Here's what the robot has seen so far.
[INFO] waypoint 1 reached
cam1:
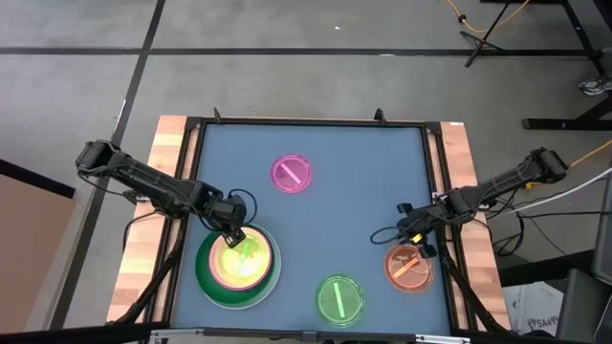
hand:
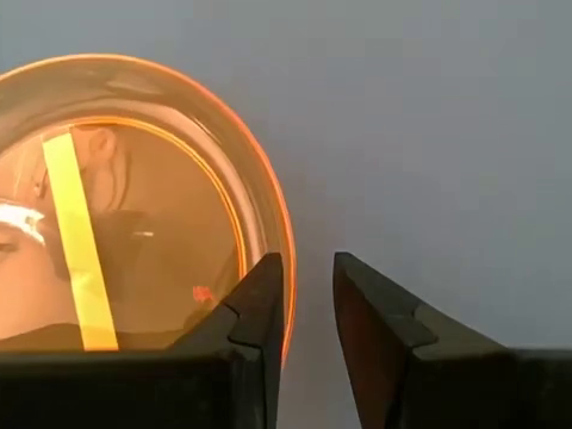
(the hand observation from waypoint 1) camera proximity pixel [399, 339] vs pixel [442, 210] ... pixel [399, 339]
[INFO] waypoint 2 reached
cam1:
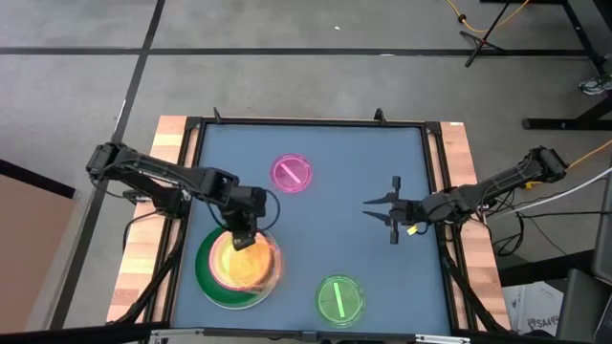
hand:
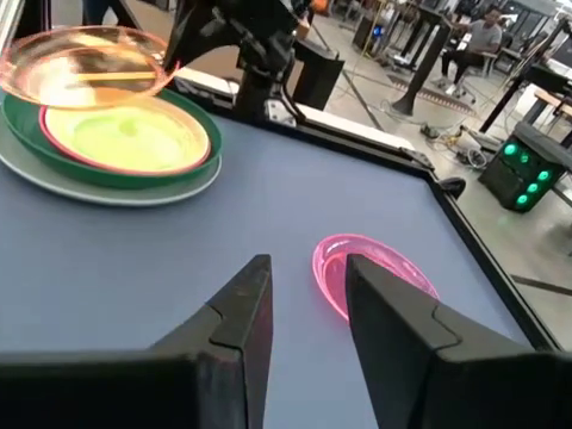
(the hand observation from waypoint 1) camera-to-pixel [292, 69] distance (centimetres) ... 13.8
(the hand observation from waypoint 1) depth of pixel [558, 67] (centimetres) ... 12.6
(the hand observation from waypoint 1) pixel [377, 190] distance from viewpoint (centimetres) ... 12.8
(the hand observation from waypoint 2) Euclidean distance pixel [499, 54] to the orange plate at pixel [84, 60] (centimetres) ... 518.3
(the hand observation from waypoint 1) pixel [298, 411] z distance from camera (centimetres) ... 11.9
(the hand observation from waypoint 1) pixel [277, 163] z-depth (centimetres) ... 13.3
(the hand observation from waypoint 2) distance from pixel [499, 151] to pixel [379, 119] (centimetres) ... 101.9
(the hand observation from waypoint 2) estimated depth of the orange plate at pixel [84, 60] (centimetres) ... 33.7
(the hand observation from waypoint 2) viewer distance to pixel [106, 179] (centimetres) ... 37.5
